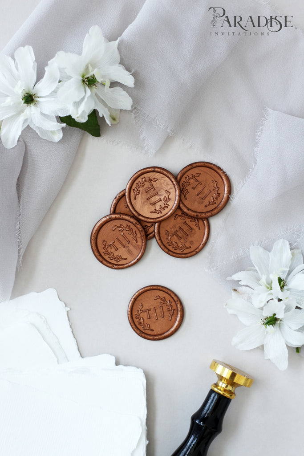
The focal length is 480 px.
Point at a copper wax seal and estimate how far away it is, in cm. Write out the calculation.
Position in the image: (155, 312)
Endpoints: (128, 307), (182, 318)
Size in the image = √((182 - 128)² + (318 - 307)²) = 55 px
Real size ≈ 3.0 cm
Distance from the camera = focal length × real size / size in the image = 480 × 3.0 / 55 = 26.2 cm
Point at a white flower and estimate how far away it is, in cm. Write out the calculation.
Position in the image: (93, 78)
Endpoints: (90, 29), (109, 124)
Size in the image = √((109 - 90)² + (124 - 29)²) = 97 px
Real size ≈ 4.7 cm
Distance from the camera = focal length × real size / size in the image = 480 × 4.7 / 97 = 23.3 cm
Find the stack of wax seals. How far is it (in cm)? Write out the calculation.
Position in the image: (162, 213)
Endpoints: (93, 250), (227, 177)
Size in the image = √((227 - 93)² + (250 - 177)²) = 153 px
Real size ≈ 8.2 cm
Distance from the camera = focal length × real size / size in the image = 480 × 8.2 / 153 = 25.7 cm
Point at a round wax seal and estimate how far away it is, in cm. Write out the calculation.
Position in the image: (203, 189)
Endpoints: (202, 161), (204, 217)
Size in the image = √((204 - 202)² + (217 - 161)²) = 56 px
Real size ≈ 3.0 cm
Distance from the camera = focal length × real size / size in the image = 480 × 3.0 / 56 = 25.7 cm
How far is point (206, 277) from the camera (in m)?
0.263
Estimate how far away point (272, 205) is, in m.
0.249
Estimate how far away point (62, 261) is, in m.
0.267
